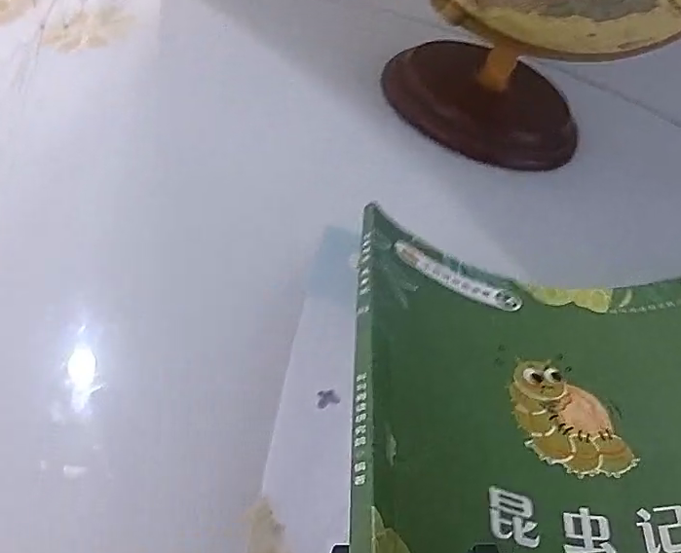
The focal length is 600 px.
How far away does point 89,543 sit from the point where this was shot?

around 16.1 centimetres

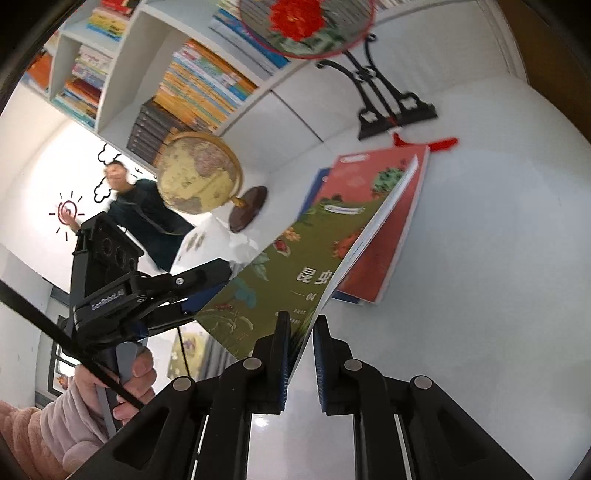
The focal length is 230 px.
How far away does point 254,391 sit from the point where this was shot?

around 6.8 centimetres

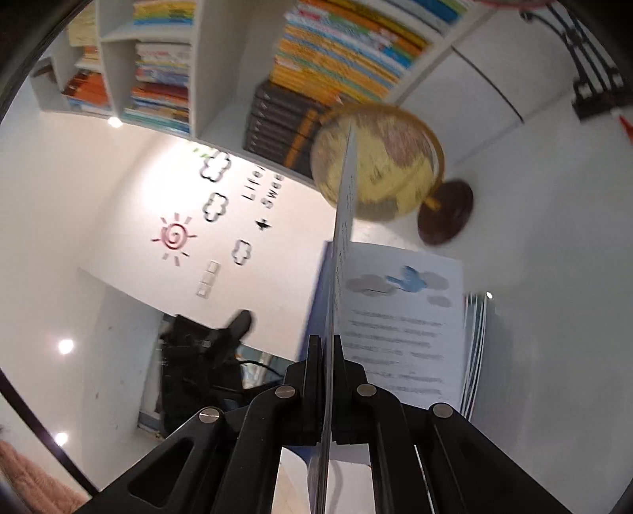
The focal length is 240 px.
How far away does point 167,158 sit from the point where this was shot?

around 142.0 centimetres

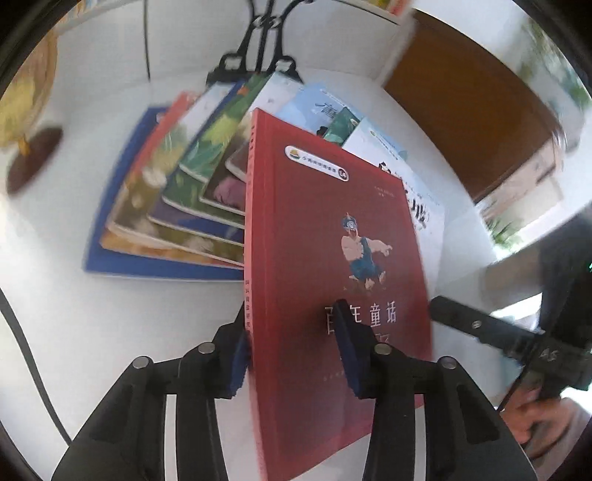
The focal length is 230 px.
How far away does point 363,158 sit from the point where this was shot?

around 20.0 centimetres

